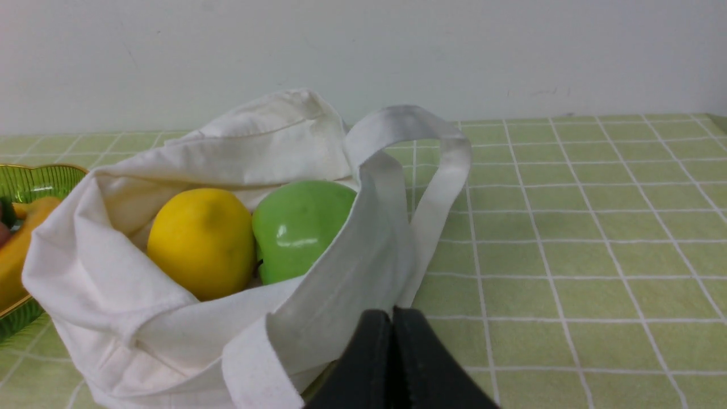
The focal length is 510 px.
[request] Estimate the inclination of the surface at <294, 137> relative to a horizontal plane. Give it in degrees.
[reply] 63°
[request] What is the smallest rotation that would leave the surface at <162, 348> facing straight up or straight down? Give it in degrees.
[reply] 75°
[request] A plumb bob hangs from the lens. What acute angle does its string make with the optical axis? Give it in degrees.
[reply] 57°
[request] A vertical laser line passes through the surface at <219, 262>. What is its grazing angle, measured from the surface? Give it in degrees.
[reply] 11°
